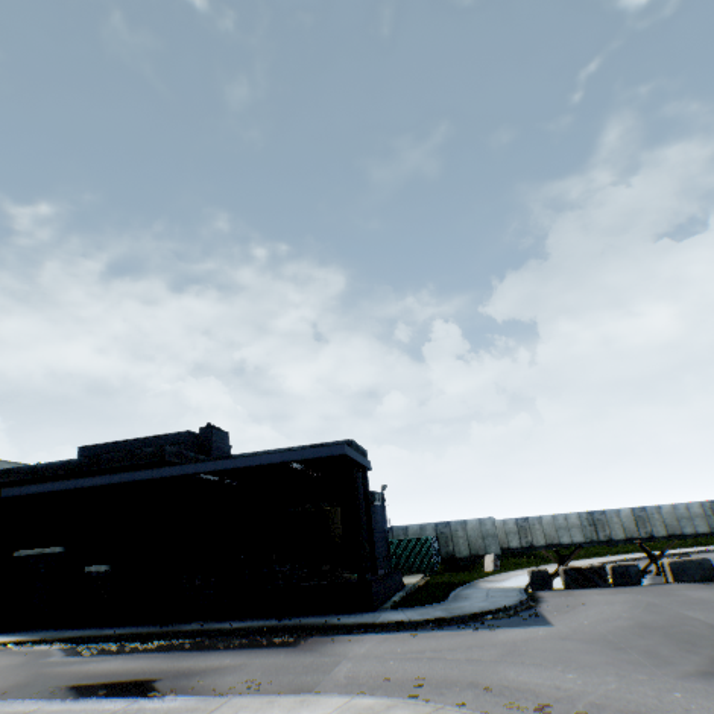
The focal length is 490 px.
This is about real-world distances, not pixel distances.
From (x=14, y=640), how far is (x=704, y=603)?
23972 millimetres

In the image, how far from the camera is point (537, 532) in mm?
51107

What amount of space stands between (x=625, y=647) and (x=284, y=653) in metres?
8.16

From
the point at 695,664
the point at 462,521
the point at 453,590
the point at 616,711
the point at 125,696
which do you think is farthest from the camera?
the point at 462,521

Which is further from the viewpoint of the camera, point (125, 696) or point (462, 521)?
point (462, 521)

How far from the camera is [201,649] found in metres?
14.6

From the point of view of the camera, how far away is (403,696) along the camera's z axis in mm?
8817

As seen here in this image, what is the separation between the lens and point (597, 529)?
5014 centimetres

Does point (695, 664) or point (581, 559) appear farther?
point (581, 559)

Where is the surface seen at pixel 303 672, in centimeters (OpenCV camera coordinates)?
(-125, 706, 1102)

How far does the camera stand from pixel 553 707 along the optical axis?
25.6 feet

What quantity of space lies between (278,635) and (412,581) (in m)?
15.5

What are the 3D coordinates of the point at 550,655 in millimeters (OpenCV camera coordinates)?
(4125, 6433, 10887)

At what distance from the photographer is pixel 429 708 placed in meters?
7.48

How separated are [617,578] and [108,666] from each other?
19.6 m

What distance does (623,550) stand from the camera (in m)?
39.5

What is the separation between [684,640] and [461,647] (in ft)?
16.0

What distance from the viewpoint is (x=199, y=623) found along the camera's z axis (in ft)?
61.0

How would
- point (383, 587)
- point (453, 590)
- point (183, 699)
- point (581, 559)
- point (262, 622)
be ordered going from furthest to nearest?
point (581, 559) → point (453, 590) → point (383, 587) → point (262, 622) → point (183, 699)

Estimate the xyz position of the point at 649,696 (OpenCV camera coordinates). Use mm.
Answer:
(4521, 5291, 7972)

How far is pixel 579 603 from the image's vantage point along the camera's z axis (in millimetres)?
17532

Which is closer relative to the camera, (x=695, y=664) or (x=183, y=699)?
(x=183, y=699)

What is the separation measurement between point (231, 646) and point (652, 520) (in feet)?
158
